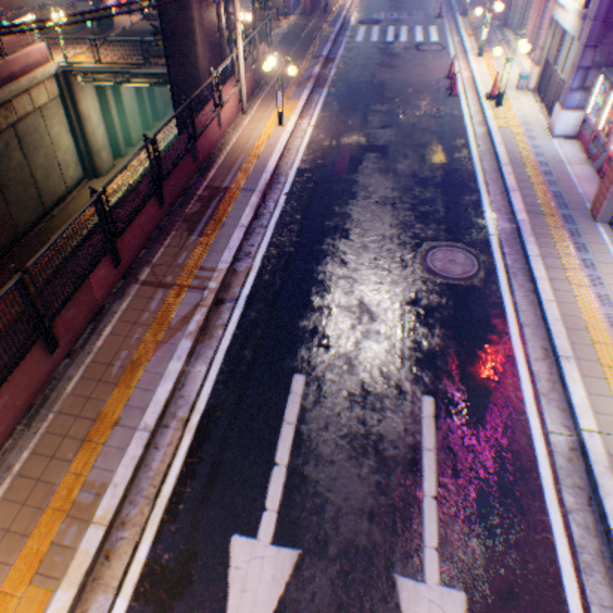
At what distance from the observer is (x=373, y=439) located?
771cm

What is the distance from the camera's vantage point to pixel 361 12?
1110 inches

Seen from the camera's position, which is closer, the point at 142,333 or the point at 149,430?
the point at 149,430

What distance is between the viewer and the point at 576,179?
42.2ft

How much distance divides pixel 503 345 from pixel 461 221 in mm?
3918

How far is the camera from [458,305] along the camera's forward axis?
32.1 feet

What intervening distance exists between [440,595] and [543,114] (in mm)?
15030

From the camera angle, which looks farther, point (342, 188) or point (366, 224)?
point (342, 188)

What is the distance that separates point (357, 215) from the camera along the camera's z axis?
12.0 m

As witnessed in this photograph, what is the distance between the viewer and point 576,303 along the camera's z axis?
9.56m

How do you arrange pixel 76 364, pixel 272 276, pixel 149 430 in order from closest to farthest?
pixel 149 430, pixel 76 364, pixel 272 276

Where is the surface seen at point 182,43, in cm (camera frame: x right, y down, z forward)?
(-443, -941, 1567)

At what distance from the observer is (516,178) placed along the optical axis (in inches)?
509

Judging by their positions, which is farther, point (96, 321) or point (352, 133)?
point (352, 133)

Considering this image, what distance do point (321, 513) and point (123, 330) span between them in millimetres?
4751

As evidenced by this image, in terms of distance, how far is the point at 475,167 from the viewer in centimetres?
1378

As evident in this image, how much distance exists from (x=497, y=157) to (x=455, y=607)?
37.7 ft

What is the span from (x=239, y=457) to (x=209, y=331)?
2606 mm

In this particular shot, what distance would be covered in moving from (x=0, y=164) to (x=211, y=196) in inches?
494

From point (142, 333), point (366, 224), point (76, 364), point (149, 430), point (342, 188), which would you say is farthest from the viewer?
point (342, 188)

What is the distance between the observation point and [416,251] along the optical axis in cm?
1101

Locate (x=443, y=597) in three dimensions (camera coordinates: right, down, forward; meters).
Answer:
(1.56, 3.36, 6.31)

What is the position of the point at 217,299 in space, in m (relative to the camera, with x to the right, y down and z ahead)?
(-1.88, -0.20, 9.76)
